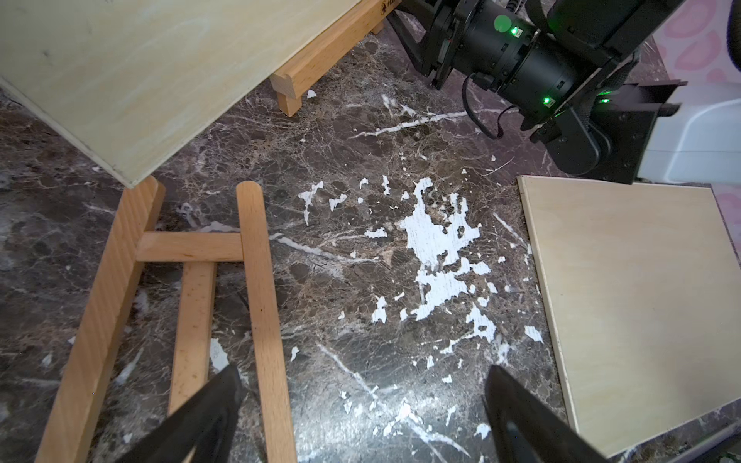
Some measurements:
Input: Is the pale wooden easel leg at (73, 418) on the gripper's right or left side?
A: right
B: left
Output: B
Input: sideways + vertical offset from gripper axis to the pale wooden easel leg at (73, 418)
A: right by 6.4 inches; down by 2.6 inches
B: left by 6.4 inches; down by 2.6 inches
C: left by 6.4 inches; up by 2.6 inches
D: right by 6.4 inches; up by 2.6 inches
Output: B
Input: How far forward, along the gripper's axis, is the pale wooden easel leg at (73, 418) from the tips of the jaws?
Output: 0.9 inches
